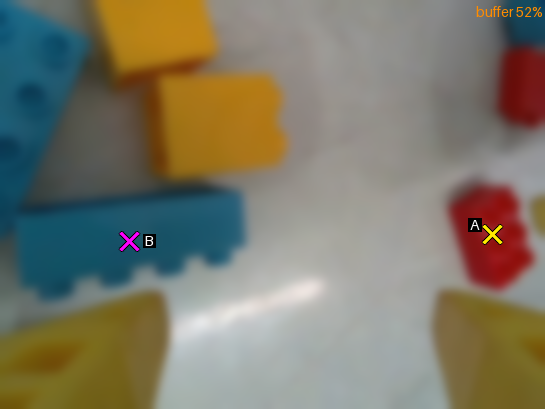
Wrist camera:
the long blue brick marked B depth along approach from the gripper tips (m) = 0.029
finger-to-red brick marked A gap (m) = 0.162
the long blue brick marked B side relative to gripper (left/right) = left
